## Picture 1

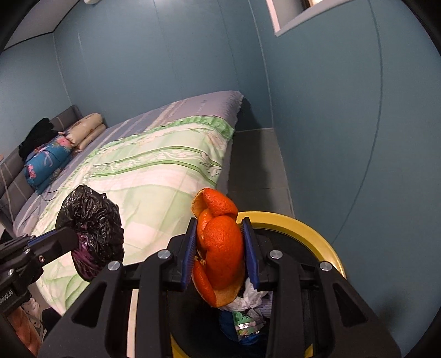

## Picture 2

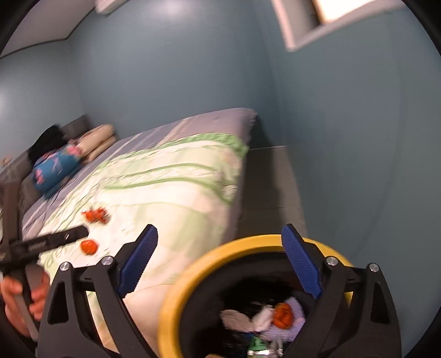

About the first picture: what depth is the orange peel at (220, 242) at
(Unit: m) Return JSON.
{"value_m": 0.091}

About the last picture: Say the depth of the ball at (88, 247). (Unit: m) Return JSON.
{"value_m": 0.319}

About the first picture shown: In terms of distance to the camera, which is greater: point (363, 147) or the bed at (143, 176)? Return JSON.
{"value": "bed at (143, 176)"}

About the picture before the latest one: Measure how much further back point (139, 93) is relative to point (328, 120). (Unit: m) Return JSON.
{"value_m": 1.274}

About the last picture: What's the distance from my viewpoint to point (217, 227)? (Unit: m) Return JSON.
{"value_m": 0.395}

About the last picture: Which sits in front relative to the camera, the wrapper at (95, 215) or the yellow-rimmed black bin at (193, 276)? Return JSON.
{"value": "yellow-rimmed black bin"}

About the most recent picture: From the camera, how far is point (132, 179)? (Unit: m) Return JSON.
{"value_m": 0.631}

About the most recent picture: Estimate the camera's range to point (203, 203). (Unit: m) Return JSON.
{"value_m": 0.421}

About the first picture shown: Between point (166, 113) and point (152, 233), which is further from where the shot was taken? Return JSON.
{"value": "point (166, 113)"}

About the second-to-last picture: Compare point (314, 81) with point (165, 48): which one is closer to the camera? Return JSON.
{"value": "point (314, 81)"}

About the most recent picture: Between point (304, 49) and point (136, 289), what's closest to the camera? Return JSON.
{"value": "point (136, 289)"}

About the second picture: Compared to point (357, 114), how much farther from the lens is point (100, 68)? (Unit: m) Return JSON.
{"value_m": 1.217}

